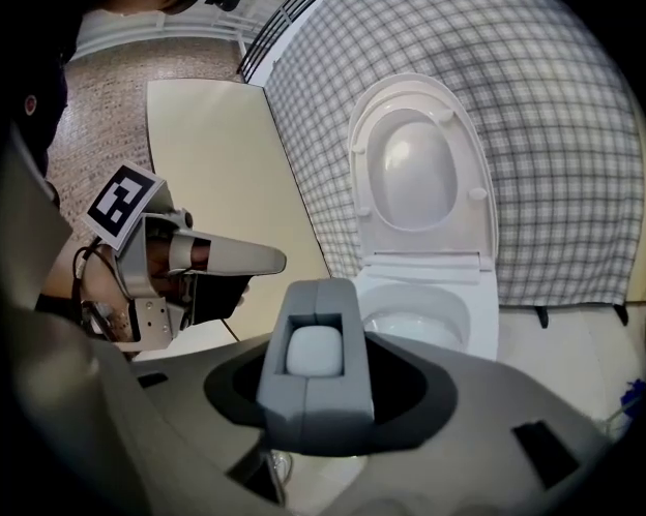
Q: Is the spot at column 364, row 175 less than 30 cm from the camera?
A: no
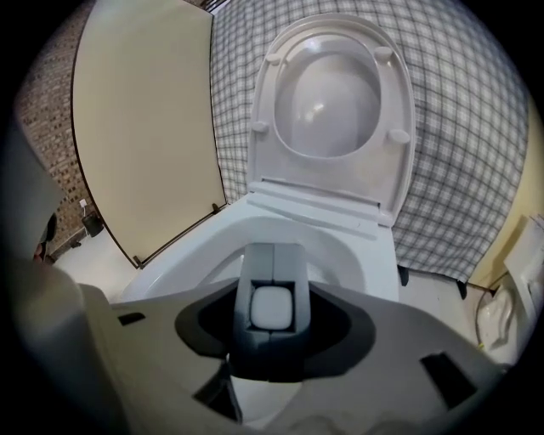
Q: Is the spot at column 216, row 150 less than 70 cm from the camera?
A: no
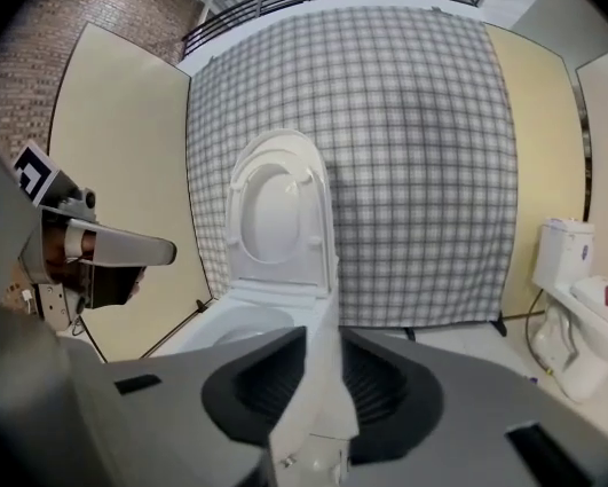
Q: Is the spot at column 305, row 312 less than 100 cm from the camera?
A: yes
